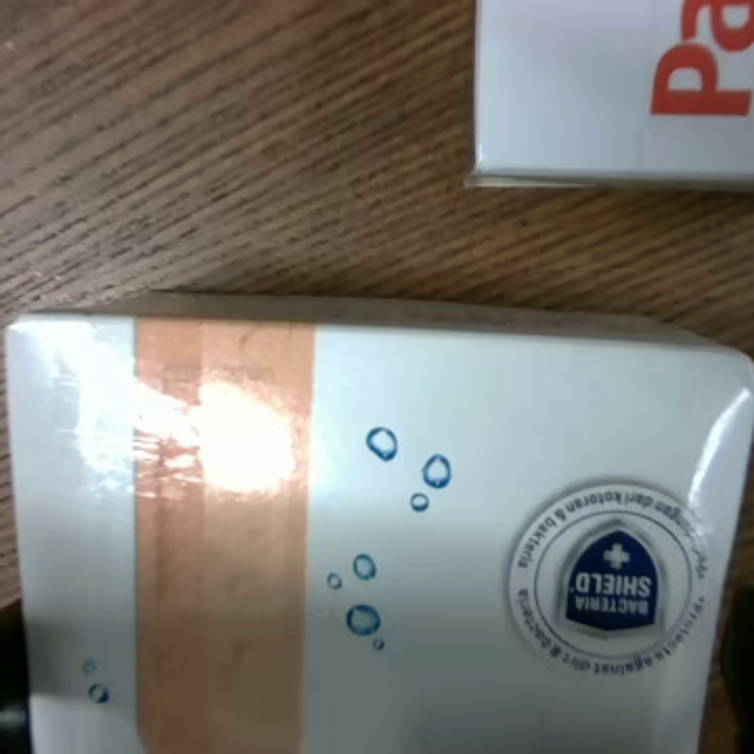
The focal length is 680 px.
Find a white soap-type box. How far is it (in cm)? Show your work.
Pixel: (388, 526)
Edge pixels: (17, 524), (736, 524)
Span in pixels = 736 - 17 = 719 px
True span ≈ 7.7 cm
Distance = focal length · true span / span in pixels = 680 · 7.7 / 719 = 7.3 cm
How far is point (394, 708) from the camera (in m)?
0.075
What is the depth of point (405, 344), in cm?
7.0
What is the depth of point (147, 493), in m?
0.073
